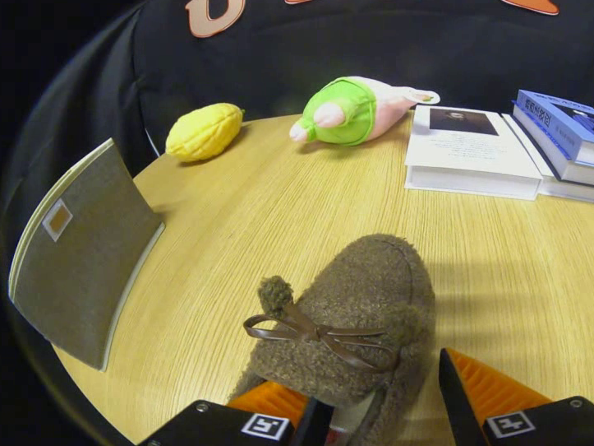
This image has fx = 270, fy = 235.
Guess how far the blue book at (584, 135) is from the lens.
14.6 cm.
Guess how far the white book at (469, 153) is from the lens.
26.8 cm.
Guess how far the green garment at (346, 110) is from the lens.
32.6 cm.
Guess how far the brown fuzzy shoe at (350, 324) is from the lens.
12.1 cm.
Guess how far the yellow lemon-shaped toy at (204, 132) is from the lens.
49.7 cm.
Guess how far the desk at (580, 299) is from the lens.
12.1 cm.
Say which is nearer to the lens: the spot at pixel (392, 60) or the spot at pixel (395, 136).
The spot at pixel (395, 136).
